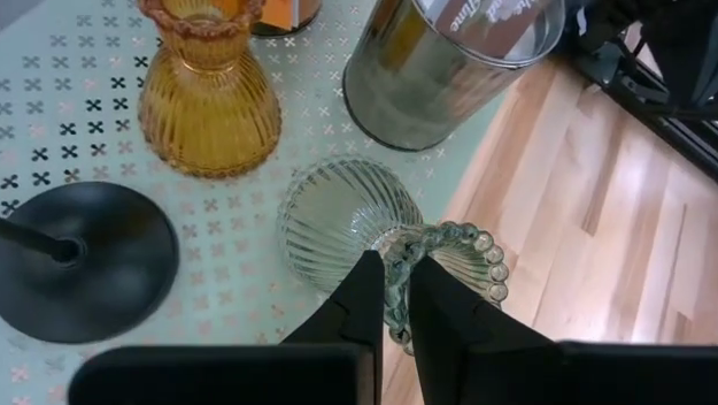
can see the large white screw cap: no
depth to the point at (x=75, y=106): 0.177 meters
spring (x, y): no spring in this image
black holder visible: yes
